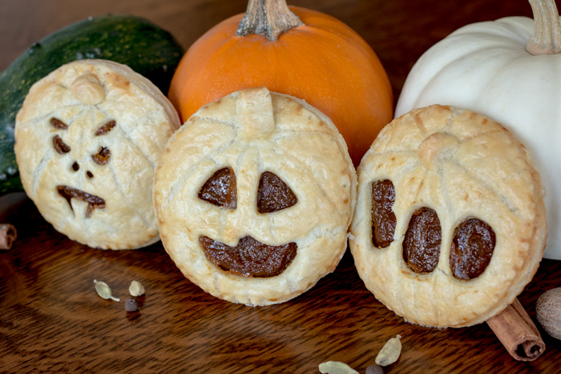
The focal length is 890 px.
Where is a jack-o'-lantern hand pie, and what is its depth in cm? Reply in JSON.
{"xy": [447, 217], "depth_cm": 36.8}
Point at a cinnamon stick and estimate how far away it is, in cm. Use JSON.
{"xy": [518, 332], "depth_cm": 36.4}
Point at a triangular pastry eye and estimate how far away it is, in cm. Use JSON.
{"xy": [220, 189], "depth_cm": 39.2}
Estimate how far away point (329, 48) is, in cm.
44.3
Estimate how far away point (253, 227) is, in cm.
38.5
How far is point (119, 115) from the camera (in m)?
0.43
